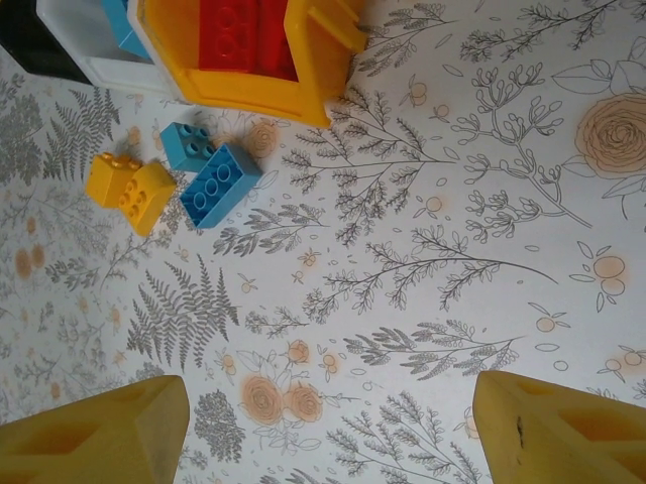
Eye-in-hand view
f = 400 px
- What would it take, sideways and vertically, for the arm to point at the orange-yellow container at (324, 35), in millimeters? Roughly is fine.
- left 1 mm and up 83 mm
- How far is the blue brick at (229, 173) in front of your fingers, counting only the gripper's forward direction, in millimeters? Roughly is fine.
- 210 mm
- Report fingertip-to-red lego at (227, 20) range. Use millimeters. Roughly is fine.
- 233 mm
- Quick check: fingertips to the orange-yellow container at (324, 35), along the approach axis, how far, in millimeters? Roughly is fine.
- 165 mm
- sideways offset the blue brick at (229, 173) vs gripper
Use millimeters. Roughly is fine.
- left 69 mm
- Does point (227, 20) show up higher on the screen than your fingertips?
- yes
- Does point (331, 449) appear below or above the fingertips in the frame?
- below
